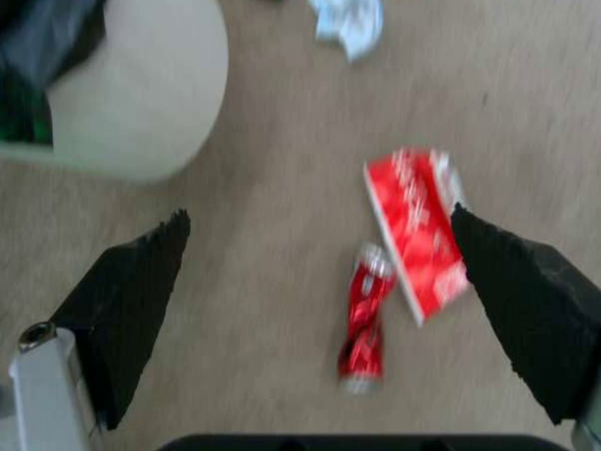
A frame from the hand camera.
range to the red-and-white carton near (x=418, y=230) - 41 centimetres
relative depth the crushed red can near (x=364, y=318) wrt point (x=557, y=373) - 31 centimetres
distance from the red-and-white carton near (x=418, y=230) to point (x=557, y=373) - 34 centimetres
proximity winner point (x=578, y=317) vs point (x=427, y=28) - Point (x=578, y=317)
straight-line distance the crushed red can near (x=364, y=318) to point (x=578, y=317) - 32 centimetres
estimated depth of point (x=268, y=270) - 43 centimetres
